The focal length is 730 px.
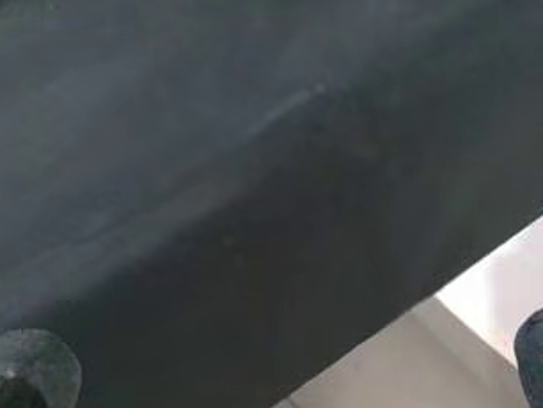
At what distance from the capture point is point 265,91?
22.1 centimetres

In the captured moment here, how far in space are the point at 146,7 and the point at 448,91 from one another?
0.103m

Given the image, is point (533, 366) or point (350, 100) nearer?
point (533, 366)

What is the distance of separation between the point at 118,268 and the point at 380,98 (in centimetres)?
9.4

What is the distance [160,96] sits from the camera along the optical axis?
0.222 m

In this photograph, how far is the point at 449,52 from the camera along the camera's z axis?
0.233m

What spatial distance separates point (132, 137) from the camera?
0.213m

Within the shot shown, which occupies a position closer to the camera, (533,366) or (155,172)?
(533,366)

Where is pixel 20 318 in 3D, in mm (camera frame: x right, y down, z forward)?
(-62, 28, 176)

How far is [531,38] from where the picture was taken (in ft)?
0.803

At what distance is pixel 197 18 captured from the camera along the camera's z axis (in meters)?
0.243

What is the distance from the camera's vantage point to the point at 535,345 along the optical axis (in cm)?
9.6

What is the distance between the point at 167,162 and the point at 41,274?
0.048 m

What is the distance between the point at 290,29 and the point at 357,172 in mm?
52

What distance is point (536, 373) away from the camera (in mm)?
93

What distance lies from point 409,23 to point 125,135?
0.097 meters

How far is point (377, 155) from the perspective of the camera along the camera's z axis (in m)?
0.229

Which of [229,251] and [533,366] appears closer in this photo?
[533,366]

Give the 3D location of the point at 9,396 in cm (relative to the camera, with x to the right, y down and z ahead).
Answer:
(-2.8, 2.1, 7.6)

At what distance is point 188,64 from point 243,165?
0.145 ft

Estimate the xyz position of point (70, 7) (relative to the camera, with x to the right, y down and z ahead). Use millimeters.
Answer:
(-68, -65, 247)
